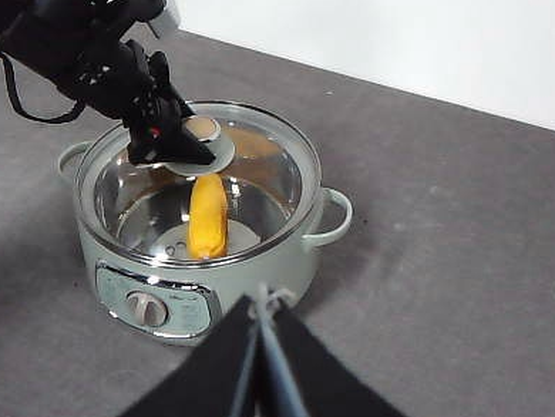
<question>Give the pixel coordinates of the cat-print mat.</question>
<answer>I don't see any cat-print mat in this image.</answer>
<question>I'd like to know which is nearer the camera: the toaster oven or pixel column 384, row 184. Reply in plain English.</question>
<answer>I can't answer that: there isn't a toaster oven in the photo.</answer>
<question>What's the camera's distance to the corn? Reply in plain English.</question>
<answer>Estimated at 637 mm.</answer>
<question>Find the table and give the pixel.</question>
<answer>column 483, row 275</answer>
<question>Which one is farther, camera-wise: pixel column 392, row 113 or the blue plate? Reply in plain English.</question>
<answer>I can't spot any blue plate.</answer>
